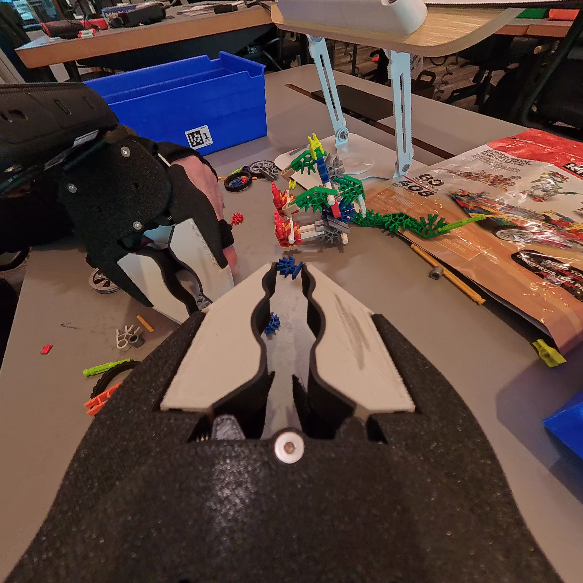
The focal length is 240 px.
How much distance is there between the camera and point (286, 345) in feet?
0.689

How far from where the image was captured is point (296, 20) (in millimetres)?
278

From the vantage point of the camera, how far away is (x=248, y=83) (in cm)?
40.3

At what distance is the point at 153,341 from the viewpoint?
8.83 inches

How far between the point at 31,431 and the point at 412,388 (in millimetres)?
270

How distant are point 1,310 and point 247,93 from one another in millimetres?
471

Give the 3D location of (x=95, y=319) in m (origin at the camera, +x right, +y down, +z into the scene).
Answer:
(-0.196, 0.028, 0.245)

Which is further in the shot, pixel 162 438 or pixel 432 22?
pixel 432 22

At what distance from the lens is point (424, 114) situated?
47.7 cm

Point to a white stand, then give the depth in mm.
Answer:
(400, 110), 260 mm

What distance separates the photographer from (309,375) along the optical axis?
0.254ft

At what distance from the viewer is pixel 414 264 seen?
252 mm

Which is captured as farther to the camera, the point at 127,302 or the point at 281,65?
the point at 281,65

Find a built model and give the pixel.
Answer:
[315, 202]

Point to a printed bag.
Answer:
[489,220]

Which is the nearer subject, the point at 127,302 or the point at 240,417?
the point at 240,417

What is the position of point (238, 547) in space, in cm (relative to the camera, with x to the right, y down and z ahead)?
(-0.8, 4.1, 3.9)

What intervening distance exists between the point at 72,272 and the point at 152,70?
17.76 inches

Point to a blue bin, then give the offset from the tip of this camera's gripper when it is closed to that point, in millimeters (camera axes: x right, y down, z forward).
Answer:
(189, 104), offset (-162, -280, 233)

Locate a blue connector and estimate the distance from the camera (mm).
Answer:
[288, 266], 156 mm

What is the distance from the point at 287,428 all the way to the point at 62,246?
1.221 ft

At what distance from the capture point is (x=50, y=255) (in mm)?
314
